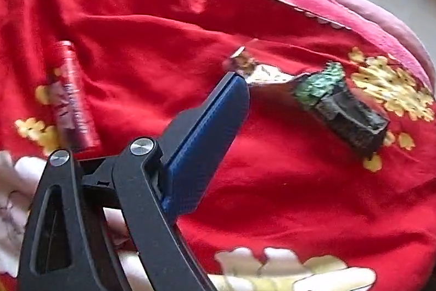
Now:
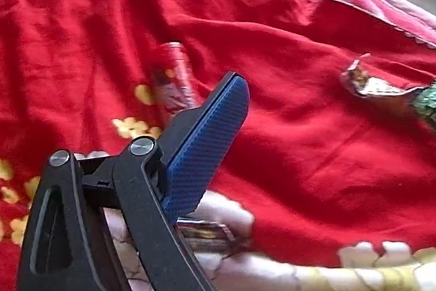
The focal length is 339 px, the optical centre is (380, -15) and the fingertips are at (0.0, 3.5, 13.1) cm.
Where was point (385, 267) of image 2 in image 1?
[264, 277]
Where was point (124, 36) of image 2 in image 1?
[30, 40]
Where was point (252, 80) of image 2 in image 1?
[140, 75]
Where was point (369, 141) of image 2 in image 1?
[254, 134]
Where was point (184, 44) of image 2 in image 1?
[75, 42]
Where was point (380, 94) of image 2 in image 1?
[266, 82]
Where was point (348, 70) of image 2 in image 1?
[231, 57]
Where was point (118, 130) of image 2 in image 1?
[19, 130]
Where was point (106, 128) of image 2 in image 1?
[9, 129]
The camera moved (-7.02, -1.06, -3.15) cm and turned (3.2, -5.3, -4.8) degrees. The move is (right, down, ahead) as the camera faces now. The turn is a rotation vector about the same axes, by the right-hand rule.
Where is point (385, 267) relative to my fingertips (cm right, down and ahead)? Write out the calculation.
In image 1: (264, 277)
Lens distortion: too large to triangulate
Depth ≈ 16.5 cm
Right of the camera ≈ 0.3 cm
Down from the camera ≈ 18.5 cm
From the fingertips = (right, down, depth) − fingertips = (0.3, 18.5, 16.5) − (0.0, 3.5, 13.1) = (0.3, 15.0, 3.4) cm
Between the fingers? no
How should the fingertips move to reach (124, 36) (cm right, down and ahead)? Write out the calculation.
In image 1: (30, 40)
Lens distortion: too large to triangulate
Depth ≈ 22.0 cm
Right of the camera ≈ -21.4 cm
Down from the camera ≈ 4.3 cm
From the fingertips = (right, down, depth) − fingertips = (-21.4, 4.3, 22.0) − (0.0, 3.5, 13.1) = (-21.4, 0.8, 8.9) cm
Between the fingers? no
